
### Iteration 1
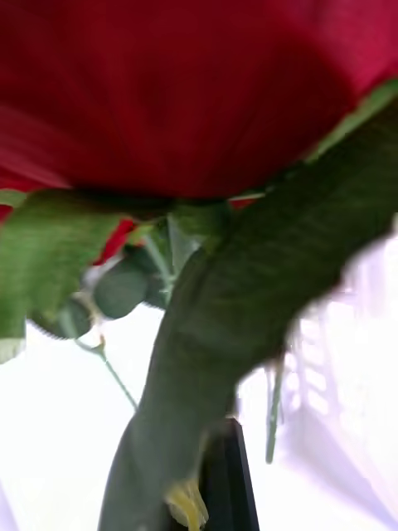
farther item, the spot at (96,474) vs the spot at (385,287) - the spot at (96,474)
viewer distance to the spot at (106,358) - 25.5 cm
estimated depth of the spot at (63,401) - 25.2 cm

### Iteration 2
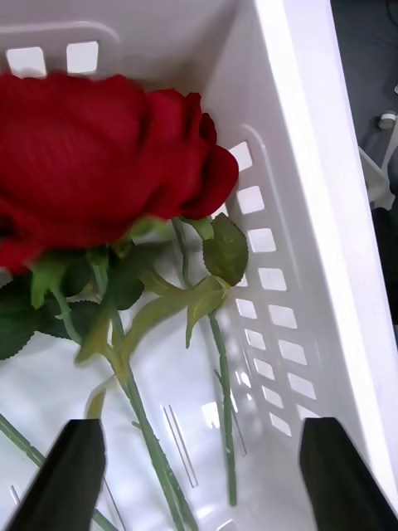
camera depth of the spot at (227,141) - 19.3 cm
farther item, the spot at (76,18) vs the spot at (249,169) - the spot at (249,169)
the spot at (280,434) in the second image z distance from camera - 25.9 cm
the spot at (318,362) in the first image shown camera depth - 28.2 cm
